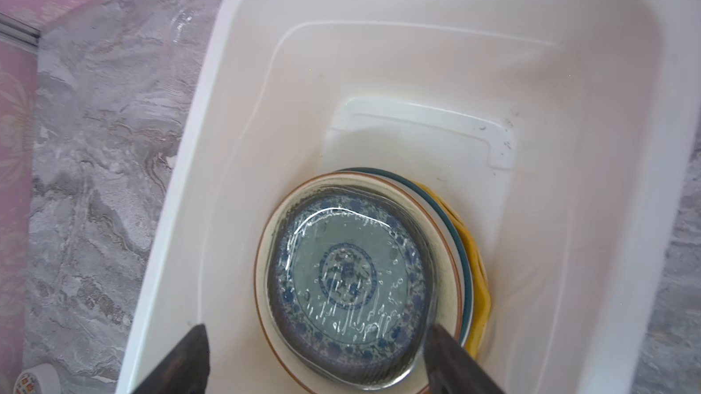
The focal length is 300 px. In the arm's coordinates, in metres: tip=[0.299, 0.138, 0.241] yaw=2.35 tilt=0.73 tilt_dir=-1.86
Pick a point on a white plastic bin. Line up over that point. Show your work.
White plastic bin: at (496, 68)
Where the gripper would land: (394, 270)
Offset right in the image ≈ 0.079 m
Offset up in the image ≈ 0.134 m
Image right, in the arm's axes = (cos(yaw), sin(yaw)) = (cos(2.35), sin(2.35)) = (-0.703, 0.711)
Image up, in the arm's axes = (-sin(yaw), cos(yaw)) = (-0.711, -0.703)
Move = offset right × image right + offset up × image up = 0.079 × (-0.703, 0.711) + 0.134 × (-0.711, -0.703) = (-0.151, -0.038) m
Goal = tip + move = (0.299, 0.138) + (-0.151, -0.038) = (0.148, 0.100) m
Length of the move = √((-0.151)² + (-0.038)²) = 0.156 m
Lined up to begin with (within 0.02 m)? 0.156 ≥ 0.02, so no
